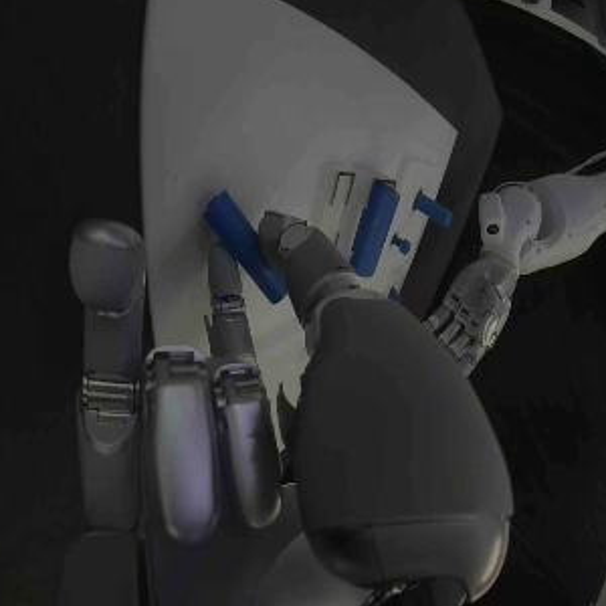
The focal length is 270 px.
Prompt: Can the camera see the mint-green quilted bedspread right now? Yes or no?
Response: no

